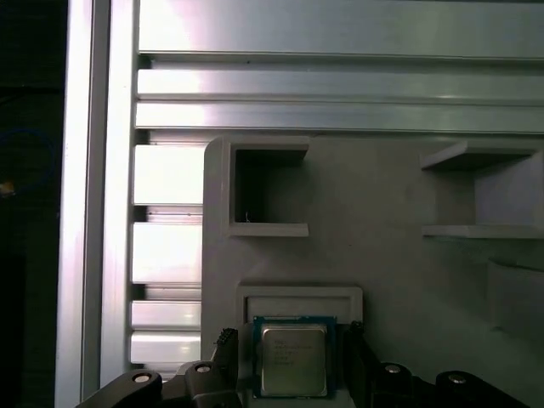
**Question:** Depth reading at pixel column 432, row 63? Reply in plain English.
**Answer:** From the lens, pixel column 432, row 63 is about 179 millimetres away.

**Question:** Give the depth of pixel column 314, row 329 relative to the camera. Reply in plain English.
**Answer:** The range from the camera to pixel column 314, row 329 is 151 millimetres.

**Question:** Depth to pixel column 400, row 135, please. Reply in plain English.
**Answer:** As far as I can tell, pixel column 400, row 135 is 176 millimetres from the camera.

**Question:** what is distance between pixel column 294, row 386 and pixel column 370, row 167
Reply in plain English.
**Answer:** As the crow flies, pixel column 294, row 386 to pixel column 370, row 167 is 109 millimetres.

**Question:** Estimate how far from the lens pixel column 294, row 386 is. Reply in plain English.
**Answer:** Pixel column 294, row 386 sits 150 millimetres from the camera.

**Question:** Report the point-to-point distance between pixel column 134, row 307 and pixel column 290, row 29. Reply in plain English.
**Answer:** The 3D distance between pixel column 134, row 307 and pixel column 290, row 29 comes to 166 millimetres.

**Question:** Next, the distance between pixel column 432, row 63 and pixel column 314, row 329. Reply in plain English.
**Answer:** The real-world distance between pixel column 432, row 63 and pixel column 314, row 329 is approximately 151 millimetres.

